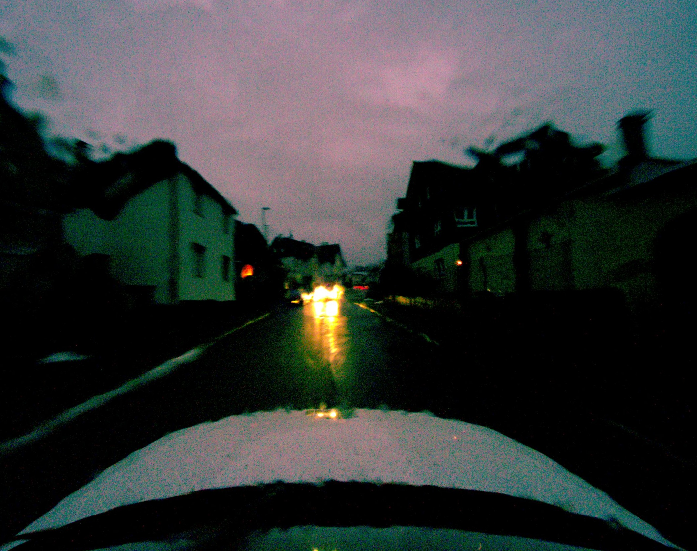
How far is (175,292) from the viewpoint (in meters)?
11.0

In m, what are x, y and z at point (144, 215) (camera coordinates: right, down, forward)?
(-7.78, -2.24, 11.73)

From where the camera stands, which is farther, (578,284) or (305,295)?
(305,295)

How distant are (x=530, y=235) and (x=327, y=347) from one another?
8.34 metres

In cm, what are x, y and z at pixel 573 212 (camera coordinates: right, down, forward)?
(641, -175, 968)

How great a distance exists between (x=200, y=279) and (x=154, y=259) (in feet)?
6.09

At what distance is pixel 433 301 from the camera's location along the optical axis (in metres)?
16.0

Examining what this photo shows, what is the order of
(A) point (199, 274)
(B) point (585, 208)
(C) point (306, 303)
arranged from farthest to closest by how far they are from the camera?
1. (C) point (306, 303)
2. (A) point (199, 274)
3. (B) point (585, 208)

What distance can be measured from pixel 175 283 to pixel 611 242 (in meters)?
12.8

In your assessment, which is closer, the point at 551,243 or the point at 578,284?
the point at 578,284

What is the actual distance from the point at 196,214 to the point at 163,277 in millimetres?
2897

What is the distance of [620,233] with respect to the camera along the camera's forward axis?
764cm

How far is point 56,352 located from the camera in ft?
21.1

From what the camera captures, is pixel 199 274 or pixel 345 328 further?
pixel 199 274

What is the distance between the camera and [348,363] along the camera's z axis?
21.3ft

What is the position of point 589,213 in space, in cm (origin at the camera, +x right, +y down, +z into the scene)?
(646, -164, 916)

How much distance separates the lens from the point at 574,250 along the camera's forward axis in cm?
969

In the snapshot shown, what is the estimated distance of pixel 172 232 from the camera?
11.3 meters

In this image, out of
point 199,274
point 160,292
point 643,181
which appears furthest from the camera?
point 199,274

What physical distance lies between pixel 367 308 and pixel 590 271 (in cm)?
1499

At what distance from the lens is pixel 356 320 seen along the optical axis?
15.0 meters

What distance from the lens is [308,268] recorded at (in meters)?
65.2

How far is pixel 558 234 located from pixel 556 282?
56.7 inches
